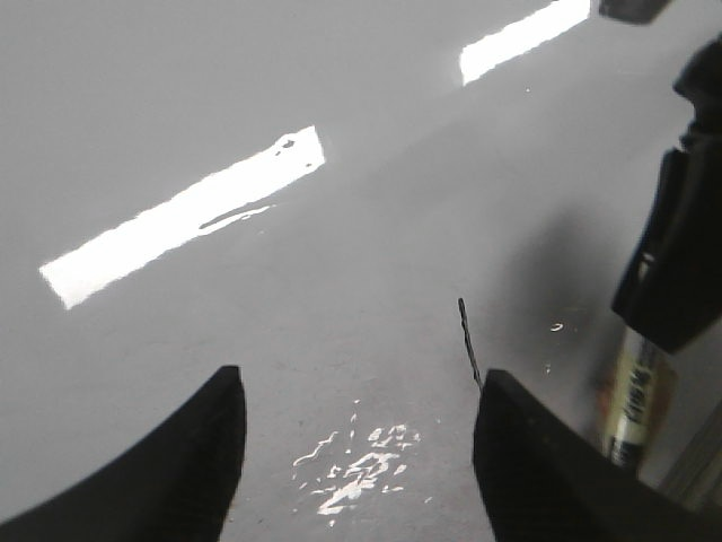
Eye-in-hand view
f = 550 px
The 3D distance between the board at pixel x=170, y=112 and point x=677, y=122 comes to 12.3 inches.
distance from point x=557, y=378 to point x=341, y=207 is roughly 5.2 inches
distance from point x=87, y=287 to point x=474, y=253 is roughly 7.0 inches
